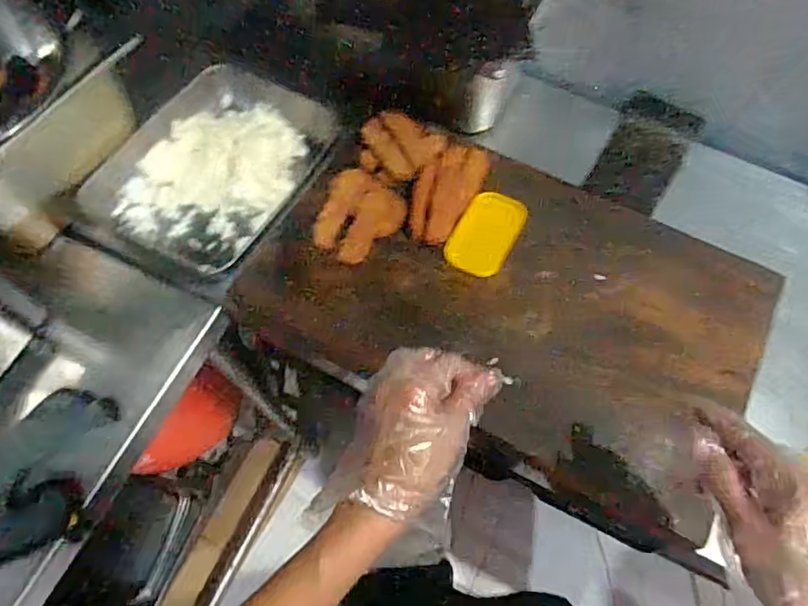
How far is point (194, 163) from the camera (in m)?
0.62
